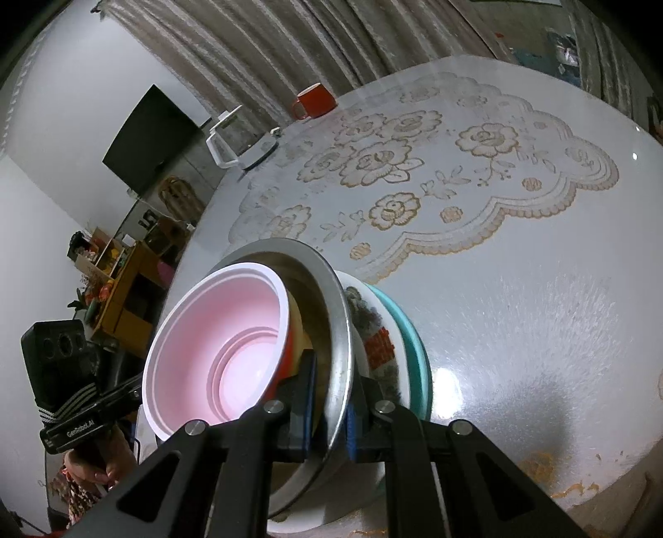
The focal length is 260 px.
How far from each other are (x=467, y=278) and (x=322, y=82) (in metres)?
1.816

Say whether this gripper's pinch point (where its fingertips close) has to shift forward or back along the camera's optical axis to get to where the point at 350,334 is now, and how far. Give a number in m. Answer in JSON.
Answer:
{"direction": "back", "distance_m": 0.030}

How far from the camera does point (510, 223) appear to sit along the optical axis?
16.6 centimetres

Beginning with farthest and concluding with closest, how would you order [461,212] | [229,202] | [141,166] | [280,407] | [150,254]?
[150,254]
[141,166]
[229,202]
[461,212]
[280,407]

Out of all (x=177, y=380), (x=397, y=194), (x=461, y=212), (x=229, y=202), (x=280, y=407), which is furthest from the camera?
(x=229, y=202)

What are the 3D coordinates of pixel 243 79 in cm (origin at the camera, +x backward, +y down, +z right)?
(-126.1, -147.4, -58.1)

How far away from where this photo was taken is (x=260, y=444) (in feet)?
0.200

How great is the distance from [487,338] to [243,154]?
681 millimetres

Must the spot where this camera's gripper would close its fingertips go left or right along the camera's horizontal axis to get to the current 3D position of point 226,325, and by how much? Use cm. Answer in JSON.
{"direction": "left", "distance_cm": 7.4}

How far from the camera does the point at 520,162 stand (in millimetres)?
185

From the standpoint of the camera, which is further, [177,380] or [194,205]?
[194,205]

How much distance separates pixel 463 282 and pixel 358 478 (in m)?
0.148

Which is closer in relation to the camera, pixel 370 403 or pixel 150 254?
pixel 370 403

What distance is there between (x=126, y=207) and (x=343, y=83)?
2.448m

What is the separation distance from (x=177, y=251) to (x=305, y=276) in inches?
107.22

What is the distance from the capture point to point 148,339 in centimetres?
222.5

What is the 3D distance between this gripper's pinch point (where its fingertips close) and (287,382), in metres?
0.036

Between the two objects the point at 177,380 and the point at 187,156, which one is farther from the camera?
the point at 187,156

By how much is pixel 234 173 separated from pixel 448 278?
767mm

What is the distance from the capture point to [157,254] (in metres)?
2.401

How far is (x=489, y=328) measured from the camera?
0.142m

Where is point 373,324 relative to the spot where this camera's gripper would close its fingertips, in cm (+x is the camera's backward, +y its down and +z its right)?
(-1.9, -1.6, 2.7)

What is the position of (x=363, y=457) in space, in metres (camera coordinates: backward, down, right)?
(-0.065, 0.051, 0.012)

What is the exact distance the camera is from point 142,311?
2.356 metres

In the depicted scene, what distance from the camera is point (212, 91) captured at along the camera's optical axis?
1283 mm

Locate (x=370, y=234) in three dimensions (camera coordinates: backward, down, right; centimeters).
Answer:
(-24.6, -5.5, 4.4)

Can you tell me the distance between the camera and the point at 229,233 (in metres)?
0.448
